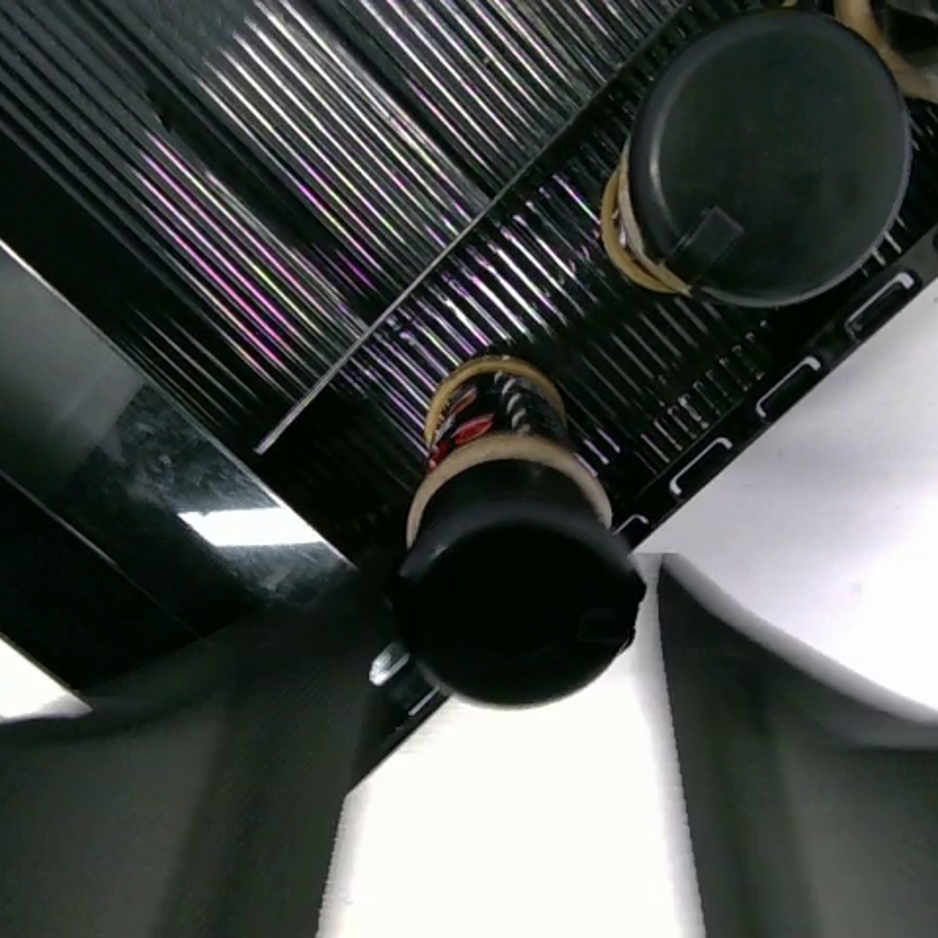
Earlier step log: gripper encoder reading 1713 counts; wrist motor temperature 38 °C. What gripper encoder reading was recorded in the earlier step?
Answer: The recorded gripper encoder reading was 1713 counts.
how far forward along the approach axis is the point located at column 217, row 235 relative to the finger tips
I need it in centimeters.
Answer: 10.2 cm
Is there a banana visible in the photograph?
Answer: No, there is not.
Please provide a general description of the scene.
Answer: The view looks down on a glossy black ribbed surface on which containers with round black lids are standing. Dark gripper fingers extend in from the bottom of the picture, and a bright white surface lies beyond the edge of the ribbed area.
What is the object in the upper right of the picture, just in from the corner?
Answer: It is a container with a round black lid, seen from above.
